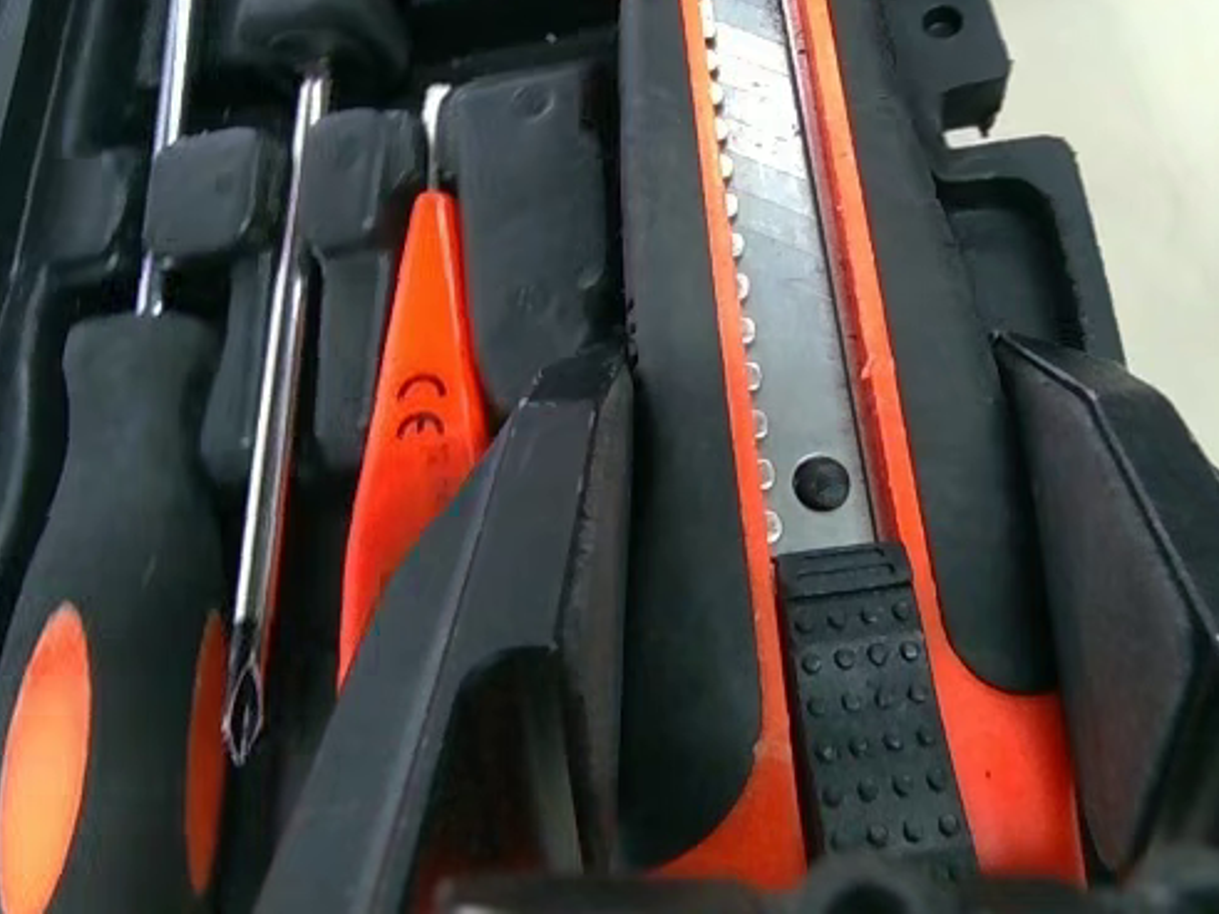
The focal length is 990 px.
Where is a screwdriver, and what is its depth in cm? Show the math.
Pixel: (100, 776)
Edges: (24, 578), (222, 602)
Apparent size = sqrt((222 - 24)^2 + (602 - 578)^2) = 199 px
Real size: about 2.1 cm
Depth = focal length * real size / apparent size = 990 * 2.1 / 199 = 10.4 cm
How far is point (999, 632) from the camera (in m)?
0.078
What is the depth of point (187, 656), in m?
0.108
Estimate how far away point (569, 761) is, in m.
0.061
